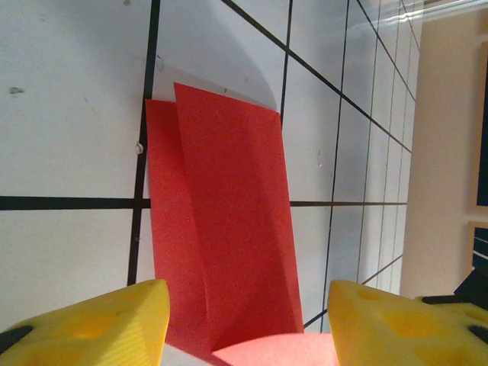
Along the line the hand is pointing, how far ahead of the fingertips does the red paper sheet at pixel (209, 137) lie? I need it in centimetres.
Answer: 6.2
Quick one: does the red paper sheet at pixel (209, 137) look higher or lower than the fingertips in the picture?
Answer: higher
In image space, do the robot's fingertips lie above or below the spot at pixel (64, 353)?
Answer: above
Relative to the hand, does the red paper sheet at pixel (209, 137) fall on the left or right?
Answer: left
